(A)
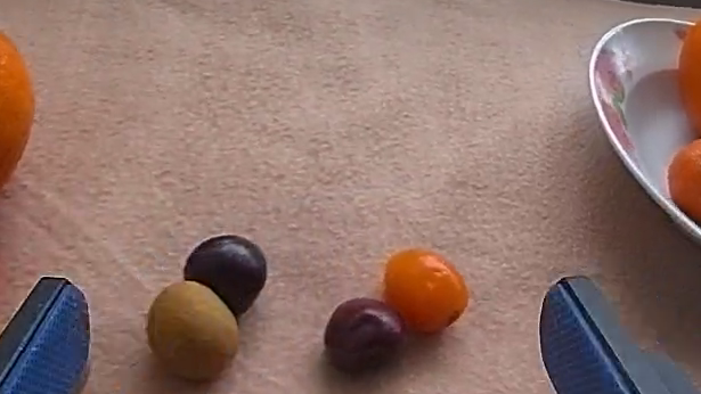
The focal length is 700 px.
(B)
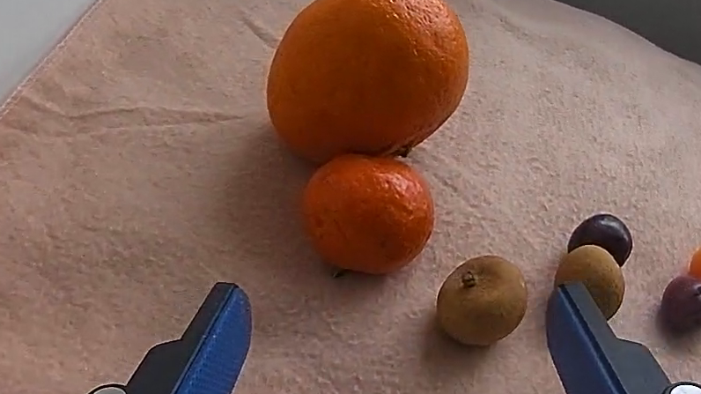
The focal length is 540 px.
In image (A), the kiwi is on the left.
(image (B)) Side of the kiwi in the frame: right.
